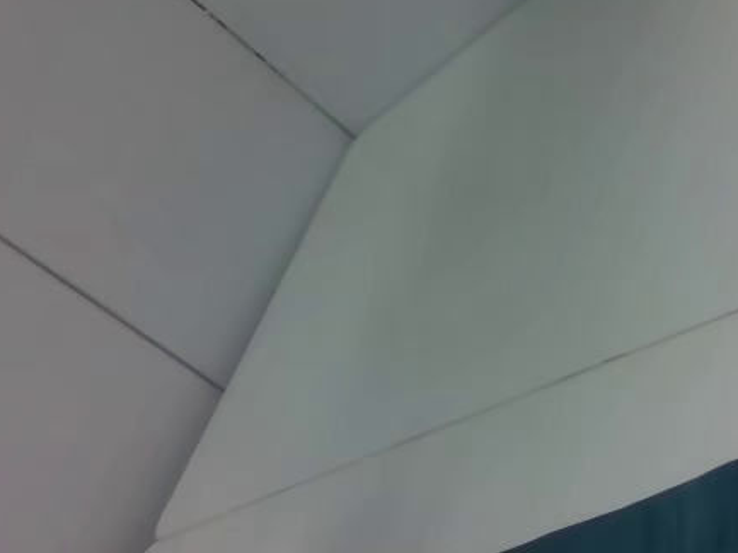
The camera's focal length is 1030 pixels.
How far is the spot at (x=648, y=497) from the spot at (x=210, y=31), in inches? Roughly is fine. 38 in
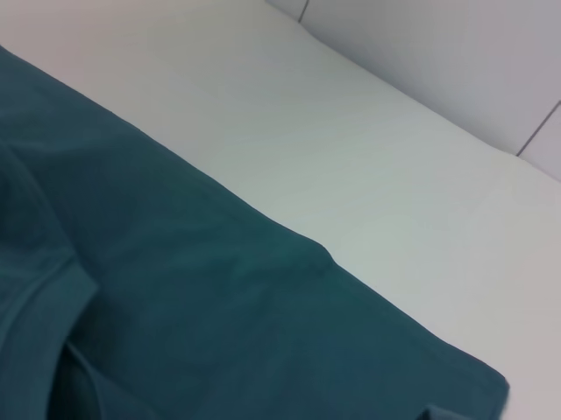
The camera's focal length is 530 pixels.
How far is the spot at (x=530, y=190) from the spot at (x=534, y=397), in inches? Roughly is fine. 16 in
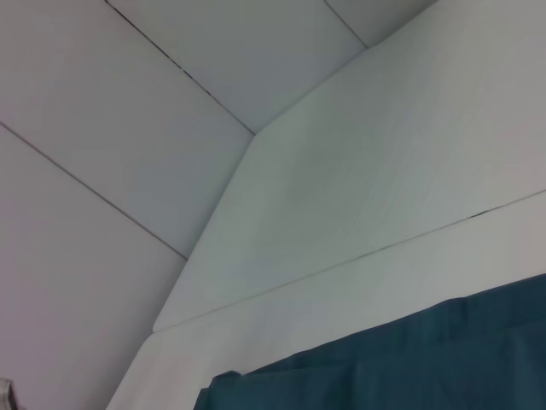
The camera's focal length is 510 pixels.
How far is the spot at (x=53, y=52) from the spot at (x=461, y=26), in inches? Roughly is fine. 32 in
